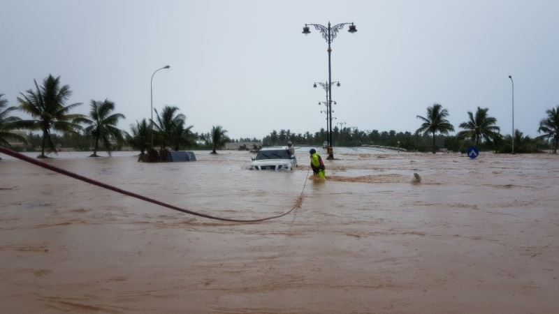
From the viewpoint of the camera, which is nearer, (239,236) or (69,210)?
(239,236)

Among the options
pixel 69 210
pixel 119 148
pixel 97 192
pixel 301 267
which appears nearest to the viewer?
pixel 301 267

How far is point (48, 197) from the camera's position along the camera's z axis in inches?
421

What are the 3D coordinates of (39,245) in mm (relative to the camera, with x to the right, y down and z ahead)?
(-3131, 1153, 5418)

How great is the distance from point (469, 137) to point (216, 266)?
57.0 meters

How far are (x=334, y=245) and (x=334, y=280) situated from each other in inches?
54.8

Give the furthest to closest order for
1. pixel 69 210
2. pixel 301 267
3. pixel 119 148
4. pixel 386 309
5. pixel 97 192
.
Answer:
1. pixel 119 148
2. pixel 97 192
3. pixel 69 210
4. pixel 301 267
5. pixel 386 309

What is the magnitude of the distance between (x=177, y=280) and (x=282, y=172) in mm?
14046

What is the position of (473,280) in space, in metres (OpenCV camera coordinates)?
(1.81, 1.16, 3.89)

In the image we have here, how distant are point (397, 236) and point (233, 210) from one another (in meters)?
3.63

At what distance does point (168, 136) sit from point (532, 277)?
4310 centimetres

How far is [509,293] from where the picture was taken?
3.59 meters

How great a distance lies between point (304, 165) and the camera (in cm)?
2584

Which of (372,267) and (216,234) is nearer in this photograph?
(372,267)

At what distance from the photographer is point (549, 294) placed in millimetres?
3525

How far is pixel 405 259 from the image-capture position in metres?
4.64

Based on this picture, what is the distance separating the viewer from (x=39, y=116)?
35.5 meters

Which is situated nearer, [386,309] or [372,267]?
[386,309]

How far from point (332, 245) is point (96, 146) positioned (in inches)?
1722

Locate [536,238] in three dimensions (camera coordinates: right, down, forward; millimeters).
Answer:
(3466, 1108, 5605)

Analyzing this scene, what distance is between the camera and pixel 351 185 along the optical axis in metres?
13.1

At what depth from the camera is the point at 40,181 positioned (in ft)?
50.4

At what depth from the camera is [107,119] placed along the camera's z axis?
141 feet
